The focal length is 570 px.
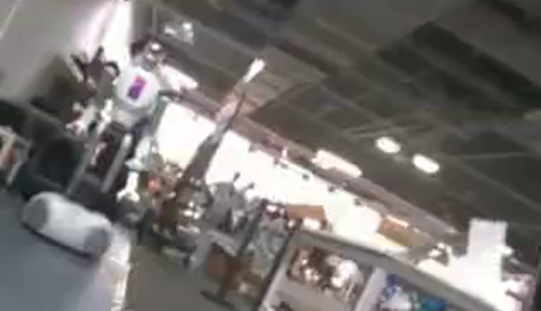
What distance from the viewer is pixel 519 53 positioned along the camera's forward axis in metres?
4.951

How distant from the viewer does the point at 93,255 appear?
4053mm

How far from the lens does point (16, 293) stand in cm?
227.2

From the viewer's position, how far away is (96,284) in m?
3.279

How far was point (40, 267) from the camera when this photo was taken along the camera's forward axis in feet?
9.738

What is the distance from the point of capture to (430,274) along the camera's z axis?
6.771 ft
